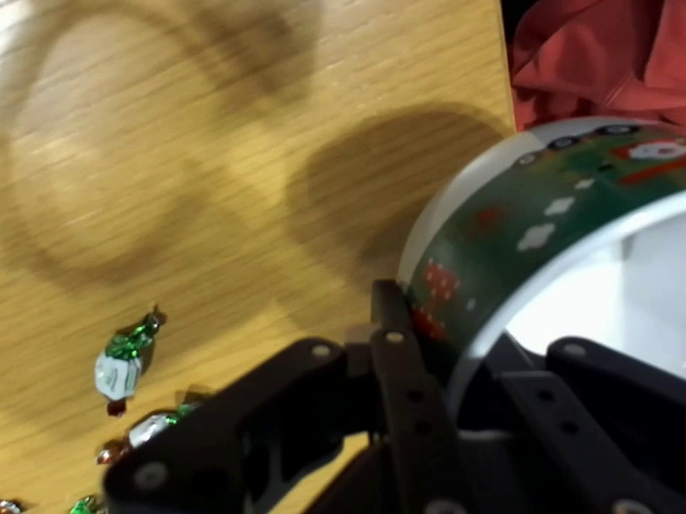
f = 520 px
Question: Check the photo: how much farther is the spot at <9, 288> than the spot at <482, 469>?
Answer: 12.1cm

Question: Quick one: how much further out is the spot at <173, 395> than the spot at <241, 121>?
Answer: 5.2cm

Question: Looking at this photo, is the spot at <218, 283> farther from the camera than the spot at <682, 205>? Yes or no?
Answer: yes

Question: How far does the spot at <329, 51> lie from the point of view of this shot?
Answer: 20.4cm

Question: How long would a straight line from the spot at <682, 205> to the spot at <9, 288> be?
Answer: 22.9cm

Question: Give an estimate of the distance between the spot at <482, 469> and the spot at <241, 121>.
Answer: 16.1cm

